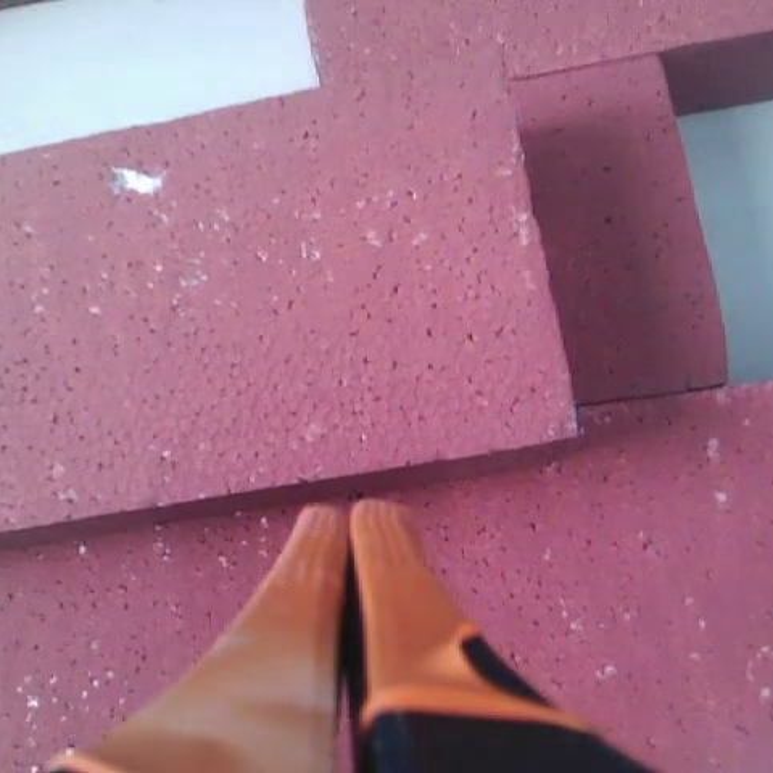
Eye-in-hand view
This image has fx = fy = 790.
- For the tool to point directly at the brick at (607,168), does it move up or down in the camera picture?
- Up
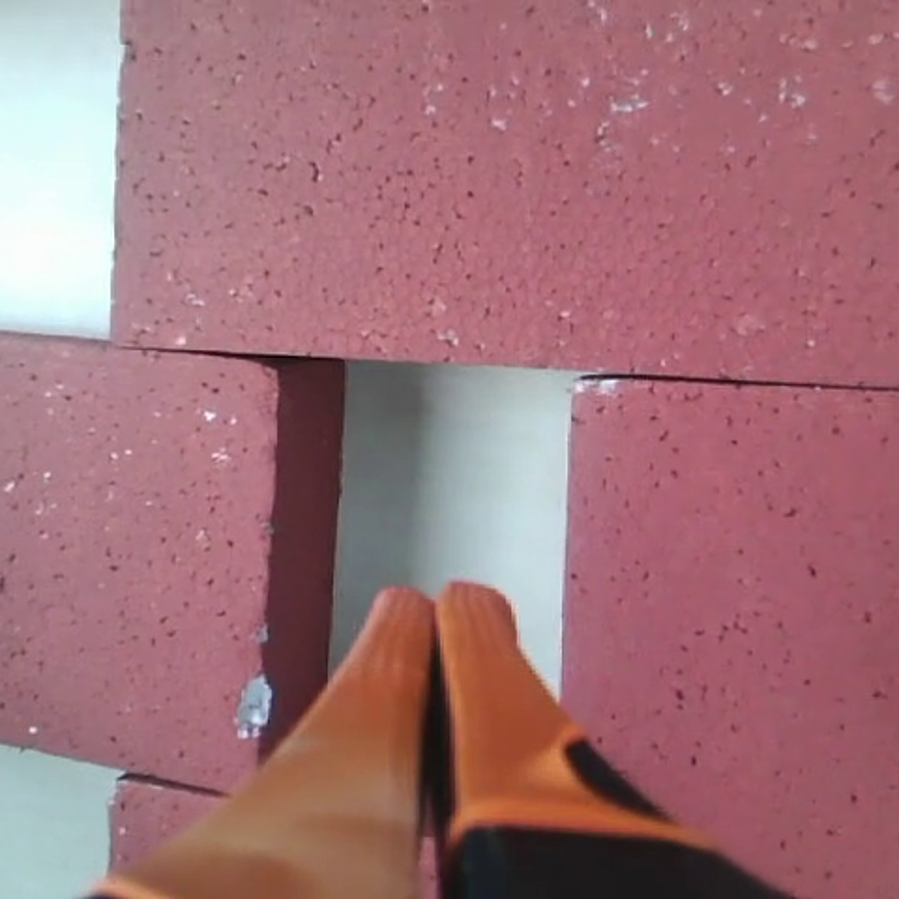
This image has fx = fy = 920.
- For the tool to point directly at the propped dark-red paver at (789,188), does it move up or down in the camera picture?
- Up
